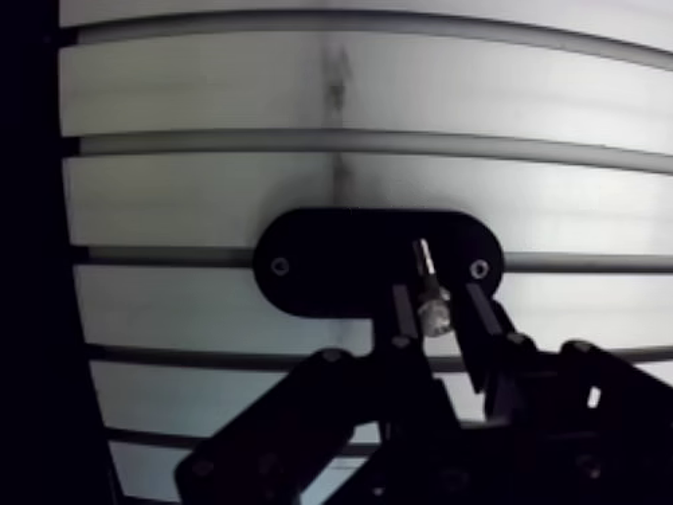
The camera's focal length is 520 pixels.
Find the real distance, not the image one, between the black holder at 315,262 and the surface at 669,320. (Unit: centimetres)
18.7 centimetres
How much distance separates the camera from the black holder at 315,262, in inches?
Looks like 8.1 inches.
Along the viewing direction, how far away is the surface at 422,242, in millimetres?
The camera is 200 millimetres from the surface at 422,242.
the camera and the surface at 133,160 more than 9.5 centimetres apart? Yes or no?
Yes.
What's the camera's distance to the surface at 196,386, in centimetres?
The depth is 23.6 centimetres.
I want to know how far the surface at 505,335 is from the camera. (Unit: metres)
0.141 metres or so.
